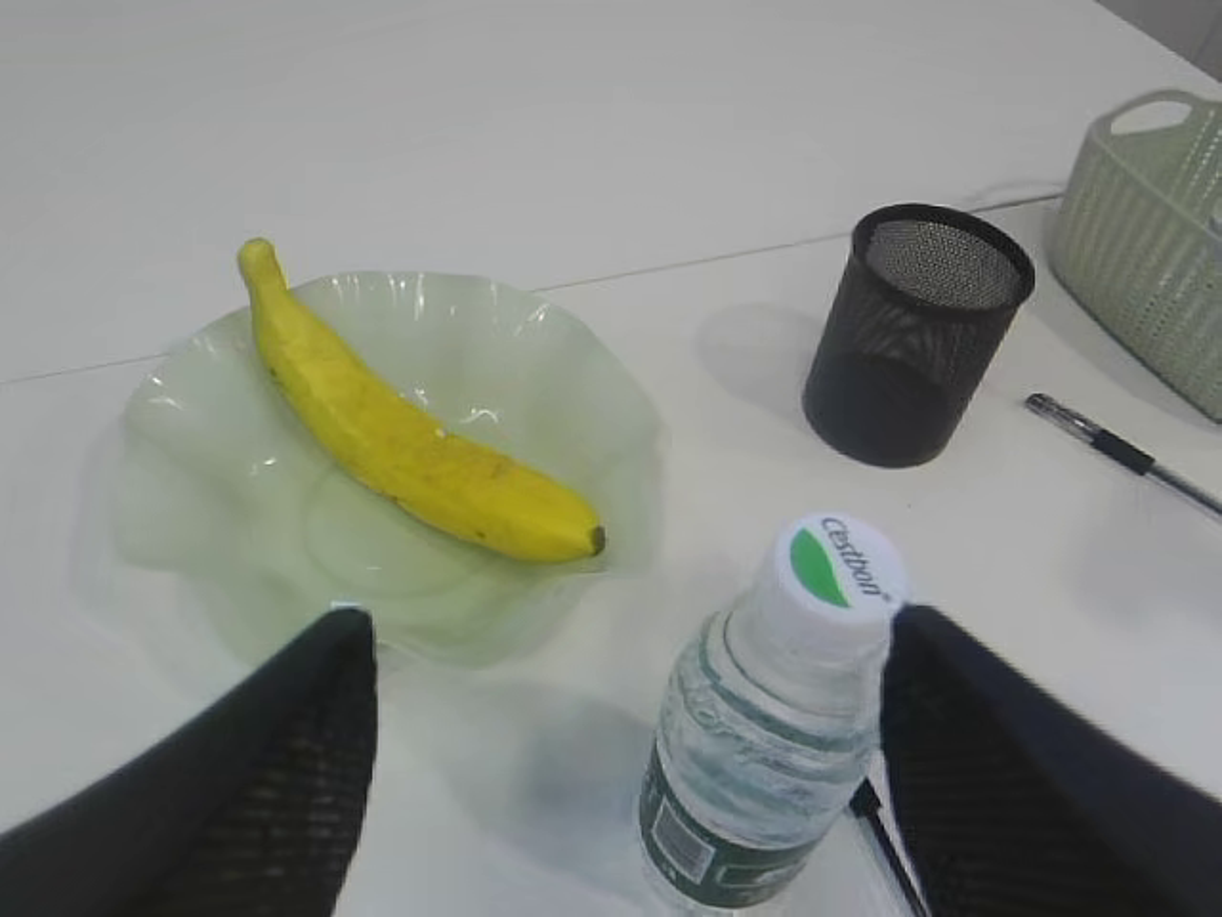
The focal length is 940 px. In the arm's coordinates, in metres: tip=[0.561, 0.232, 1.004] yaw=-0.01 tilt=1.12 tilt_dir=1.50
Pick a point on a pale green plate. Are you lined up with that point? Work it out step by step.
Pale green plate: at (235, 505)
Where the gripper would land if lowered vertically: below the picture
Gap right in the picture ~ -0.139 m
Gap up in the picture ~ 0.192 m
Picture right, in the arm's axes = (cos(yaw), sin(yaw)) = (cos(-0.01), sin(-0.01)) = (1.000, -0.010)
Picture up, in the arm's axes = (-sin(yaw), cos(yaw)) = (0.010, 1.000)
Move = gap right * picture right + gap up * picture up = -0.139 * (1.000, -0.010) + 0.192 * (0.010, 1.000) = (-0.137, 0.193) m
New position = tip + move = (0.561, 0.232) + (-0.137, 0.193) = (0.424, 0.425) m
Distance to move = sqrt((-0.137)**2 + 0.193**2) = 0.237 m
Lined up (within 0.02 m)? 0.237 >= 0.02, so no
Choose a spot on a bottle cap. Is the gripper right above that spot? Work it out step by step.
Bottle cap: at (833, 581)
Where the gripper would land if lowered vertically: below the picture
Gap right in the picture ~ 0.054 m
Gap up in the picture ~ 0.060 m
Picture right, in the arm's axes = (cos(yaw), sin(yaw)) = (cos(-0.01), sin(-0.01)) = (1.000, -0.010)
Picture up, in the arm's axes = (-sin(yaw), cos(yaw)) = (0.010, 1.000)
Move = gap right * picture right + gap up * picture up = 0.054 * (1.000, -0.010) + 0.060 * (0.010, 1.000) = (0.055, 0.059) m
New position = tip + move = (0.561, 0.232) + (0.055, 0.059) = (0.616, 0.291) m
Distance to move = sqrt(0.055**2 + 0.059**2) = 0.081 m
Lined up (within 0.02 m)? 0.081 >= 0.02, so no
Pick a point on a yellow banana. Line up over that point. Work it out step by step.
Yellow banana: at (464, 488)
Where the gripper would land if lowered vertically: below the picture
Gap right in the picture ~ -0.041 m
Gap up in the picture ~ 0.189 m
Picture right, in the arm's axes = (cos(yaw), sin(yaw)) = (cos(-0.01), sin(-0.01)) = (1.000, -0.010)
Picture up, in the arm's axes = (-sin(yaw), cos(yaw)) = (0.010, 1.000)
Move = gap right * picture right + gap up * picture up = -0.041 * (1.000, -0.010) + 0.189 * (0.010, 1.000) = (-0.039, 0.189) m
New position = tip + move = (0.561, 0.232) + (-0.039, 0.189) = (0.522, 0.421) m
Distance to move = sqrt((-0.039)**2 + 0.189**2) = 0.193 m
Lined up already (within 0.02 m)? 0.193 >= 0.02, so no
